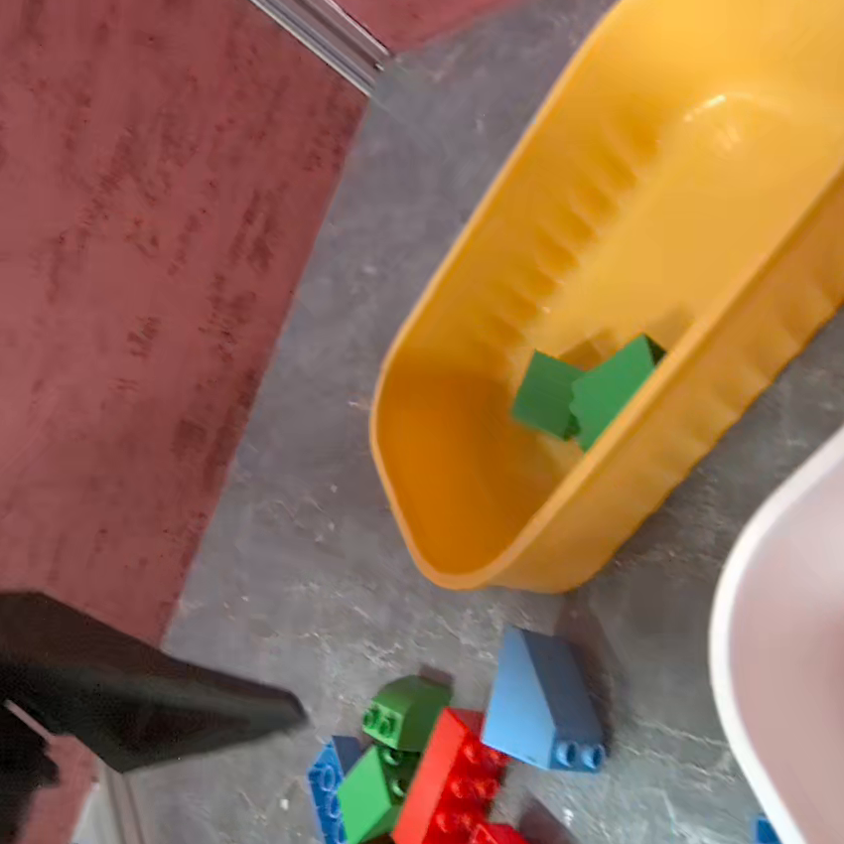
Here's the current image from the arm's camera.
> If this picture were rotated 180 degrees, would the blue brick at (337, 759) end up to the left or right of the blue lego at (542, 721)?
right
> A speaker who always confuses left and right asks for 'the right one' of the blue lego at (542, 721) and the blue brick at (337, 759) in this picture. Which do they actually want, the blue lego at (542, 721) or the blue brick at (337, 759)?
the blue brick
